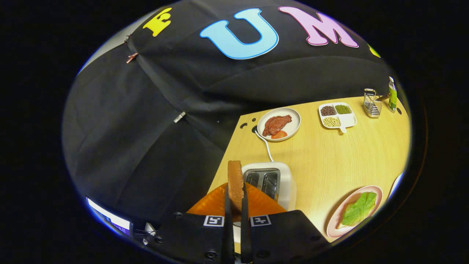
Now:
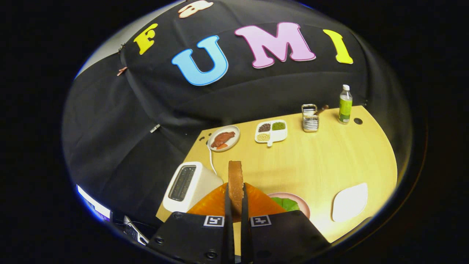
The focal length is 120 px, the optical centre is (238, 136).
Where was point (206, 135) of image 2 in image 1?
[248, 120]
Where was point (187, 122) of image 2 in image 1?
[220, 106]
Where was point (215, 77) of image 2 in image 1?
[263, 50]
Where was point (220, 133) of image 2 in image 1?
[271, 117]
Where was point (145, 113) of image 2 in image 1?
[166, 100]
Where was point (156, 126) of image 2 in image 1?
[181, 114]
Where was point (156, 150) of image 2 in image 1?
[183, 143]
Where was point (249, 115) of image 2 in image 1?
[302, 97]
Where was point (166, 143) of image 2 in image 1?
[194, 134]
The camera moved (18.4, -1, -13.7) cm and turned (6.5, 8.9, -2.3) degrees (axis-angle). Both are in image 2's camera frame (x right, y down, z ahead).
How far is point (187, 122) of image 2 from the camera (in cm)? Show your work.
In image 1: (220, 106)
Lens distortion: too large to triangulate
Depth by eye ≈ 88.5 cm
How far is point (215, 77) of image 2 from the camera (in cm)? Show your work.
In image 1: (263, 50)
Lens distortion: too large to triangulate
Depth by eye ≈ 57.6 cm
